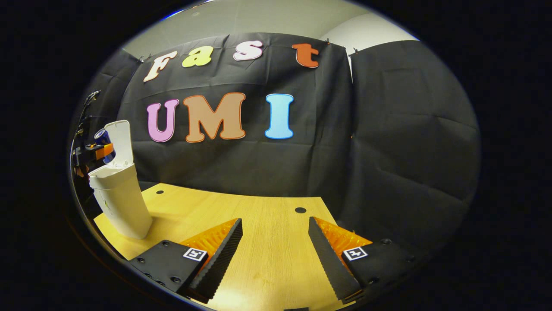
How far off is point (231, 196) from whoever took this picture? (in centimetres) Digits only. 75.2
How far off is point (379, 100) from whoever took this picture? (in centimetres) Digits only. 50.0
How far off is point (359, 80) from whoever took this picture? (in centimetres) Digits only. 58.4
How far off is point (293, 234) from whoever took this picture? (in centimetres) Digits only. 46.5
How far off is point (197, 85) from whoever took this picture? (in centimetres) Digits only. 62.5
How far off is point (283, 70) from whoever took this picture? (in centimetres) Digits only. 62.0
